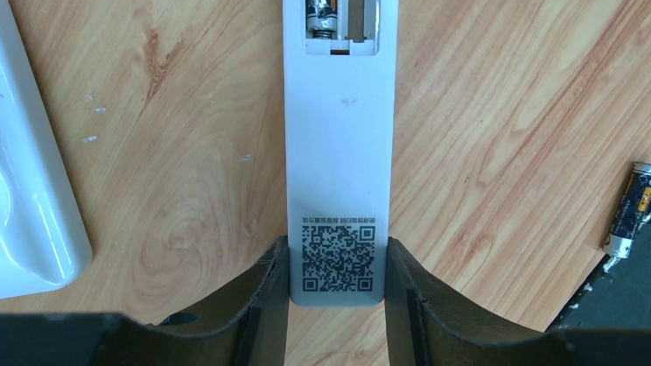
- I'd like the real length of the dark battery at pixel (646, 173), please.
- 4.2 cm
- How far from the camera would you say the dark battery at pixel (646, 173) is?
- 15.7 cm
